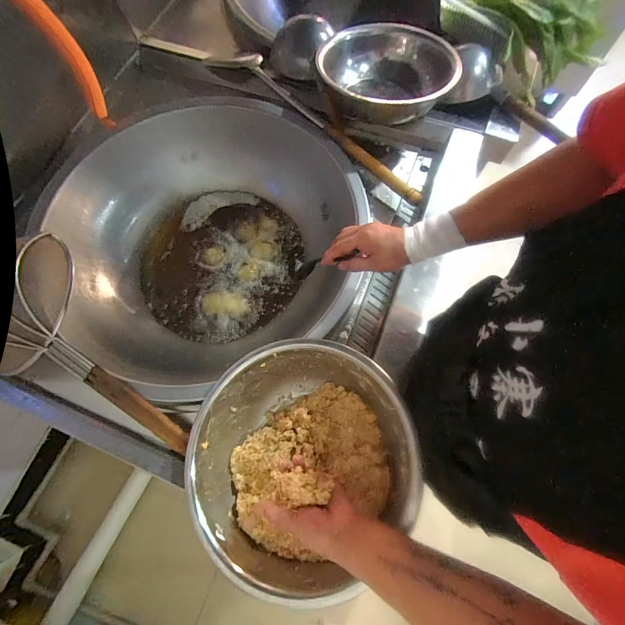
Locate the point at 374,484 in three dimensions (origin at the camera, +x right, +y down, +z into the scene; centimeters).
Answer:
(9.6, 26.8, 51.2)

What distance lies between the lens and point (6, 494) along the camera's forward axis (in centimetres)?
116.1

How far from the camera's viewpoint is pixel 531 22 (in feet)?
2.468

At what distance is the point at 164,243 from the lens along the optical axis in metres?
0.923

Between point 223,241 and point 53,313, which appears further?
point 223,241

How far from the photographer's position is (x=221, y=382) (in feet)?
1.891

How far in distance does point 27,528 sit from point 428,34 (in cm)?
201.5

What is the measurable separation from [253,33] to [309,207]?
0.556 metres

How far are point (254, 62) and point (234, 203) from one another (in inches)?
15.27

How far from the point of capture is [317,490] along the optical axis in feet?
1.453

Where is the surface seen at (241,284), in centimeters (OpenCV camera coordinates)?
(-19.5, -7.7, 89.4)

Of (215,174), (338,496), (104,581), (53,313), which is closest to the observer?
(338,496)

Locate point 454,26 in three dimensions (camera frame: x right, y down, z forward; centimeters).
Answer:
(36.5, -73.4, 84.1)

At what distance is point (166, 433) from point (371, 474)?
1.245 feet

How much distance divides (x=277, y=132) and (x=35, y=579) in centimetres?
164.6

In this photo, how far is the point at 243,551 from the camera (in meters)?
0.504

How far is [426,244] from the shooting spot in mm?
479

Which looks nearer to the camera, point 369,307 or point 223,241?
point 369,307

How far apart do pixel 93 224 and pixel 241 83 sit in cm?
57.3

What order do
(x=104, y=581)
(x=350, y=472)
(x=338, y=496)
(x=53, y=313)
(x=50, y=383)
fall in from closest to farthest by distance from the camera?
1. (x=338, y=496)
2. (x=350, y=472)
3. (x=53, y=313)
4. (x=50, y=383)
5. (x=104, y=581)

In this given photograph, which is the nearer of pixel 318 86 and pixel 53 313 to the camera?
pixel 53 313

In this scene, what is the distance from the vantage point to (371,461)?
21.20 inches

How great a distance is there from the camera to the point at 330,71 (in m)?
0.849
